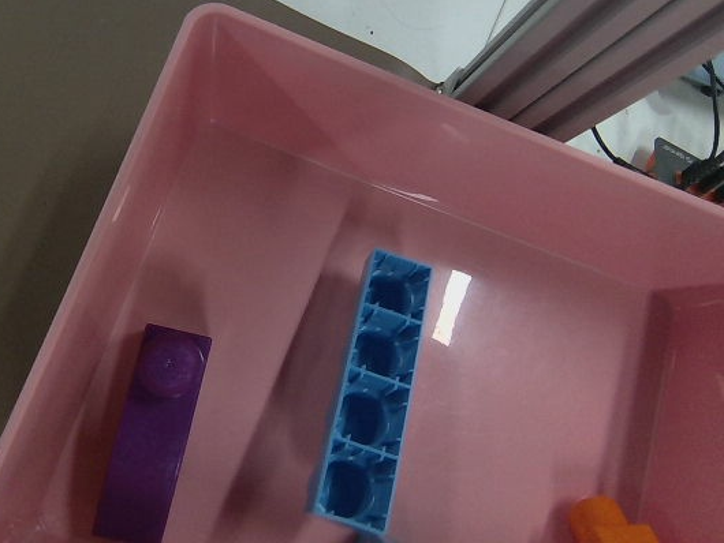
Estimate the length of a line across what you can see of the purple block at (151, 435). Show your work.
Real size ≈ 3.0 cm
Edges: (119, 427), (186, 445)
Size in the image = √((186 − 119)² + (445 − 427)²) = 69 px
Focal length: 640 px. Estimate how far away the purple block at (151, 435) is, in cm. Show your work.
Distance = focal length × real size ÷ size in the image = 640 × 3.0 ÷ 69 = 27.8 cm
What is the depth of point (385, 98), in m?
0.284
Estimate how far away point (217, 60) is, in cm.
29.5
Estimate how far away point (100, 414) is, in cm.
30.9
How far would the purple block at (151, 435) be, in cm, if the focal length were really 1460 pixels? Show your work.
Distance = focal length × real size ÷ size in the image = 1460 × 3.0 ÷ 69 = 63.5 cm
